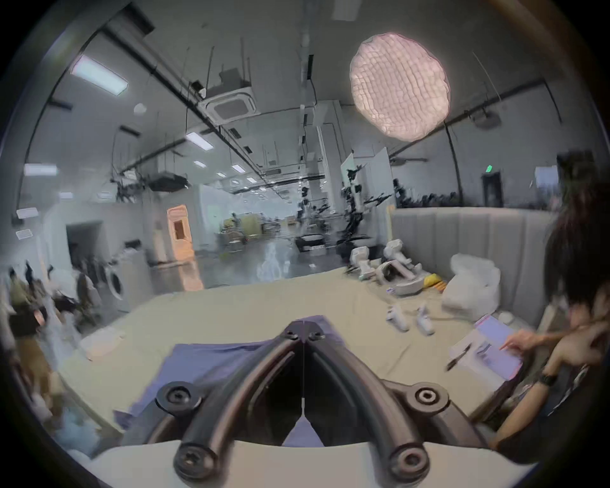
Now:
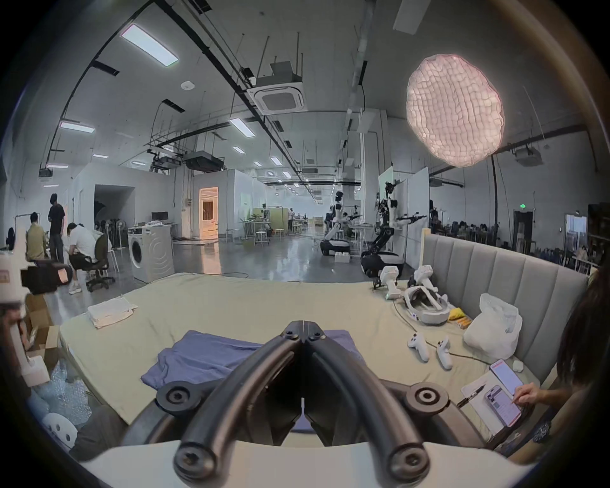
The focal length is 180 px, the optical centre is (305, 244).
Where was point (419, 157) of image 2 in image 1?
[379, 139]
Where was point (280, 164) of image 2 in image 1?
[242, 171]
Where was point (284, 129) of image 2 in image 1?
[241, 136]
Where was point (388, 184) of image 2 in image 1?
[349, 171]
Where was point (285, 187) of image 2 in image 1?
[252, 193]
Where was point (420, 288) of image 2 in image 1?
[391, 262]
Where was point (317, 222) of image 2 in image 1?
[290, 222]
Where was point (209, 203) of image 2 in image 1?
[179, 223]
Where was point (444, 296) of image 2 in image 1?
[418, 266]
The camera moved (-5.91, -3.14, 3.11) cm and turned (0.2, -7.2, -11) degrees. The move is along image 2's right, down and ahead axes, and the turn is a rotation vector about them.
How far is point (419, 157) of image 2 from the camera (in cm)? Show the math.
Match in image 1: (379, 139)
Lens distortion: too large to triangulate
Depth by eye ≈ 626.7 cm
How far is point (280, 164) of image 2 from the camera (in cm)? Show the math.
Match in image 1: (242, 171)
Lens distortion: too large to triangulate
Depth by eye ≈ 742.2 cm
